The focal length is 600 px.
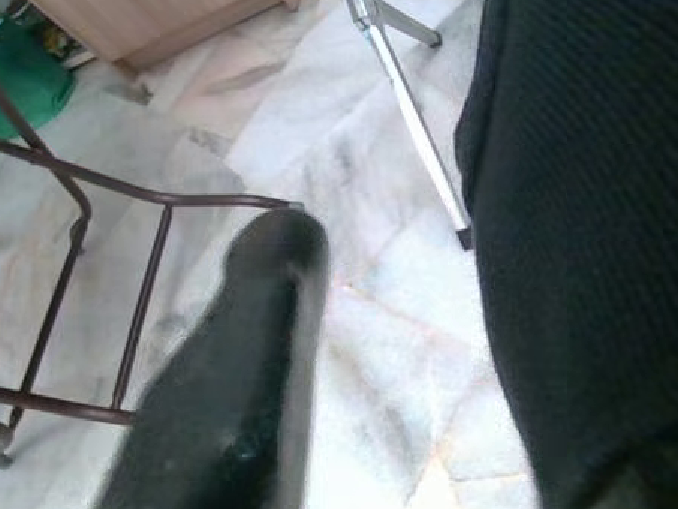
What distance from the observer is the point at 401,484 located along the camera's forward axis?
769mm

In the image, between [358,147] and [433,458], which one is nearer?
[433,458]

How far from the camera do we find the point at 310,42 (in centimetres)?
125.1

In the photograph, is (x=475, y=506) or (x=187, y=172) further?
(x=187, y=172)

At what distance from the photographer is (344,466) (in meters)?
0.819

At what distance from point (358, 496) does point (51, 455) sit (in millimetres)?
629

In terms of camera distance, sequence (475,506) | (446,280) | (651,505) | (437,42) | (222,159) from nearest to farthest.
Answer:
(651,505)
(475,506)
(446,280)
(437,42)
(222,159)

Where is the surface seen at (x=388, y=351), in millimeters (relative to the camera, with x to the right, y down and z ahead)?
(70, 135, 850)

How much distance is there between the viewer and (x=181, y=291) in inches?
44.26

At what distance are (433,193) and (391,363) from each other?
26.2 cm

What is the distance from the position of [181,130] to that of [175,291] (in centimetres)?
40.1

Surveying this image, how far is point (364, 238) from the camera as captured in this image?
940mm

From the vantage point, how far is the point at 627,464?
6.8 cm

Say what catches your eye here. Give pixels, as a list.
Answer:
- cloth (660, 156)

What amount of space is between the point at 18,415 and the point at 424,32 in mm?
955

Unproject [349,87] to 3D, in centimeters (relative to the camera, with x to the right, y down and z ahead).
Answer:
(2.0, -31.5, 111.7)

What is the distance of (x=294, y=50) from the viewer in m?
1.267

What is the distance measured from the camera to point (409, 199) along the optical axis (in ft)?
3.040
